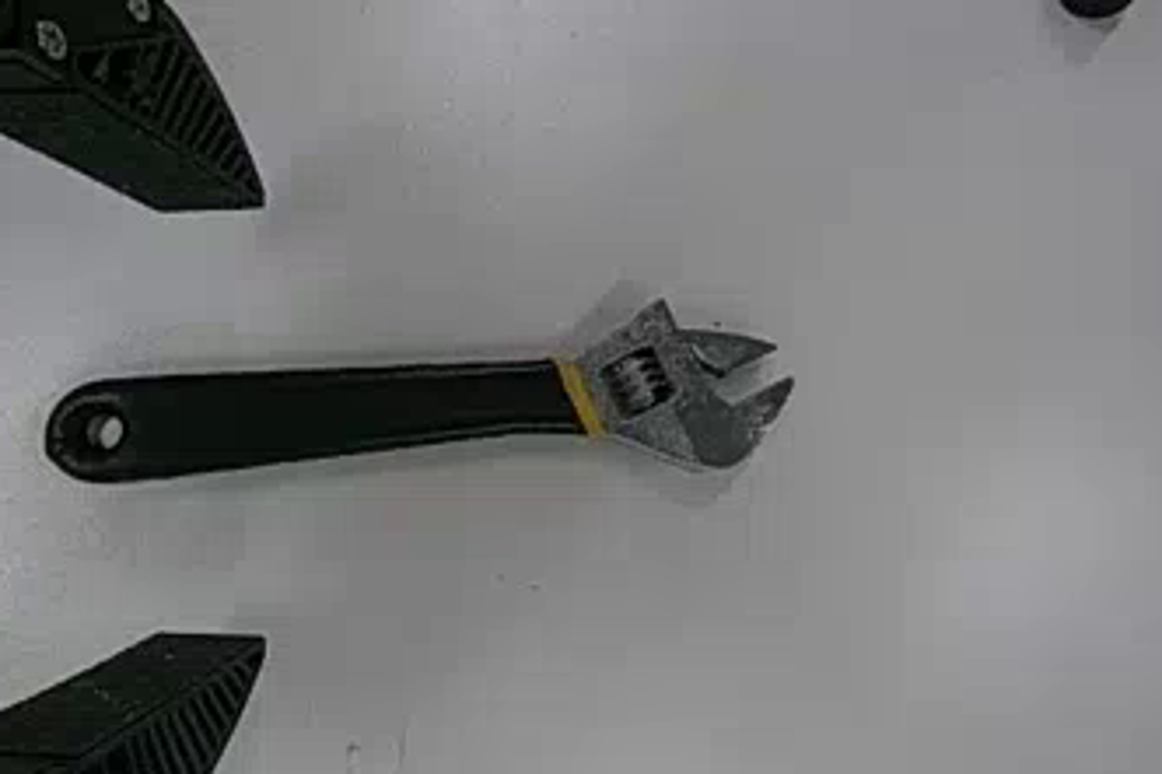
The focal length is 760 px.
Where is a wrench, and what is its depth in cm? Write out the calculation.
Location: (159, 429)
Opposite edges: (63, 400), (791, 382)
Apparent size = √((791 − 63)² + (400 − 382)²) = 728 px
True size ≈ 19.0 cm
Depth = focal length × true size / apparent size = 760 × 19.0 / 728 = 19.8 cm
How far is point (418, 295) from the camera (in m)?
0.209
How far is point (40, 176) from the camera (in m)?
0.194
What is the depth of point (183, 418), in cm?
18.6
